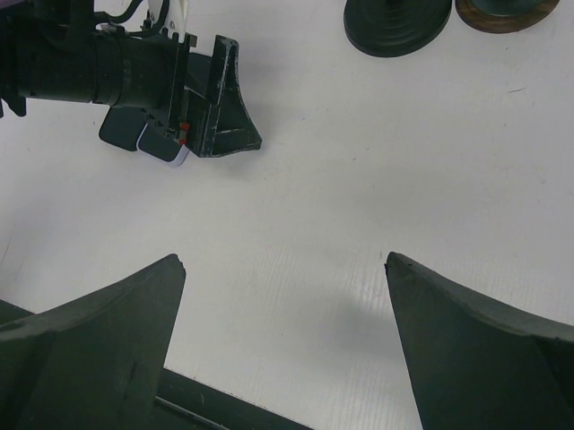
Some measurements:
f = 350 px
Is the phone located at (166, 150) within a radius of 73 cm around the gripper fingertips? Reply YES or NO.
YES

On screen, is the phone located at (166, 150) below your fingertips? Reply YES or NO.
NO

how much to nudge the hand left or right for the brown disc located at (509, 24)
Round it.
22 cm right

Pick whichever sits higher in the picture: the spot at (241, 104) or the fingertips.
the spot at (241, 104)

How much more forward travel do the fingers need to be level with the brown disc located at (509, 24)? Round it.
roughly 28 cm

